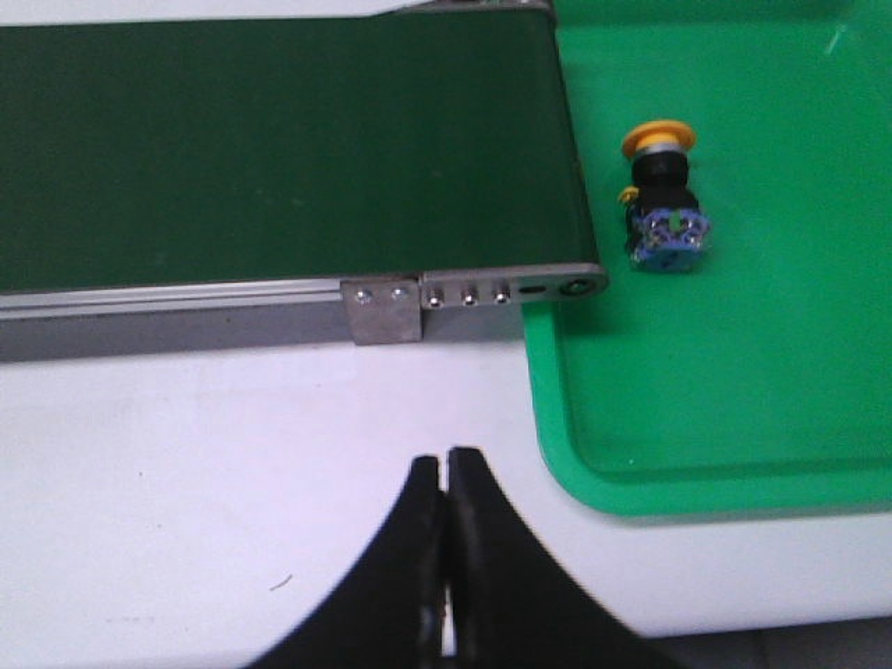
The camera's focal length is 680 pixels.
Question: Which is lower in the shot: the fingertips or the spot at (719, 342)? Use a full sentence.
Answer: In the shot, the fingertips appear lower than the spot at (719, 342).

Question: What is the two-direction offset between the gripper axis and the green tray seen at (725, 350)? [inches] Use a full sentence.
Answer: To line the gripper up with the green tray seen at (725, 350) in its own frame, it should move 5.5 inches to the right and 2.6 inches down.

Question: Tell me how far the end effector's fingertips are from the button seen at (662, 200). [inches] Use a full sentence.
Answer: From the end effector fingertips to the button seen at (662, 200) it is 10.6 inches.

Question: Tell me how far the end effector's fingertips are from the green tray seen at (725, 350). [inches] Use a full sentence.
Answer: From the end effector fingertips to the green tray seen at (725, 350) it is 10.7 inches.

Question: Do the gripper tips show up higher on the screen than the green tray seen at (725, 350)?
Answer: No.

